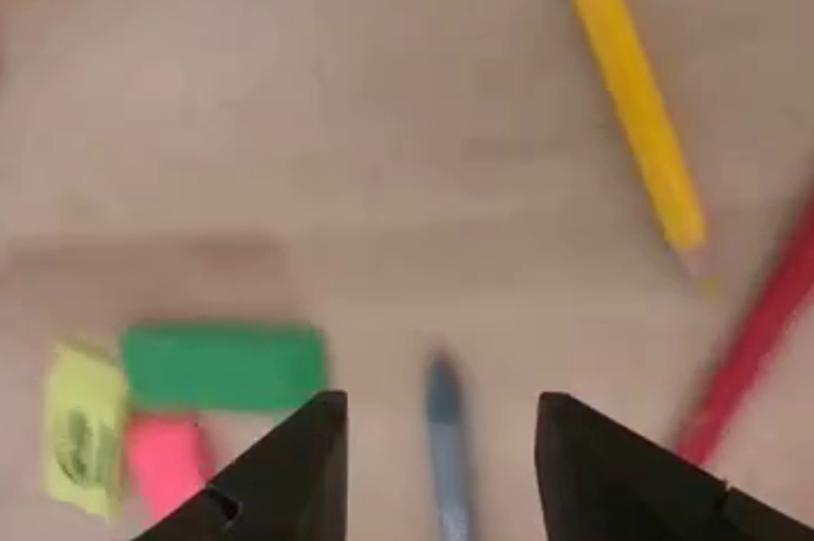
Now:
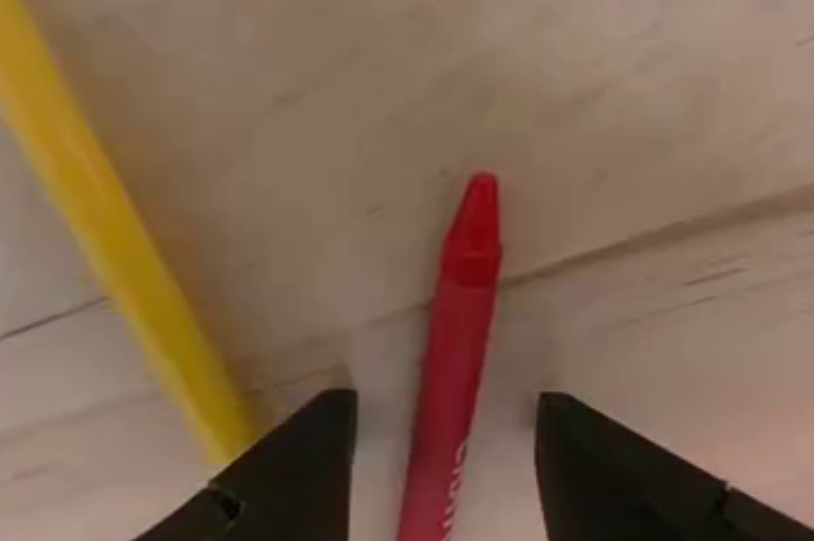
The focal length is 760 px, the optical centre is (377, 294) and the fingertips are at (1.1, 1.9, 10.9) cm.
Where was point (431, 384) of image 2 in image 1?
[786, 266]
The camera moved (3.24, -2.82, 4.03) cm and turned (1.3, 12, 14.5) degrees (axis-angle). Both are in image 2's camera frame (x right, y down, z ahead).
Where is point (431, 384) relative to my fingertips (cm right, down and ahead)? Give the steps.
Same point in image 1: (786, 266)
Lens distortion: small
With the camera's turn undone = (786, 266) rotated by (-1.3, -12, -14.5) degrees = (584, 211)
Shift in y = 211 - 384 = -173 px
Pixels from centre = 211 - 294 = -83 px
Depth = (focal length · move down - pixels from centre · move ahead) / shift = (760 · (-2.82) - (-83) · 4.03) / (-173) = (-2143.2 - (-334.49)) / (-173) = -1808.71 / (-173) = 10.5 cm
Right of the camera = (x - centre x) · depth / focal length = (431 - 377) · 10.5 / 760 = 0.7 cm
Down from the camera = (y - centre y) · depth / focal length = (384 - 294) · 10.5 / 760 = 1.2 cm
Offset = (right, down, depth) - fingertips = (0.7, 1.2, 10.5) - (1.1, 1.9, 10.9) = (-0.4, -0.7, -0.4) cm
Is that point where the fingertips would close? yes
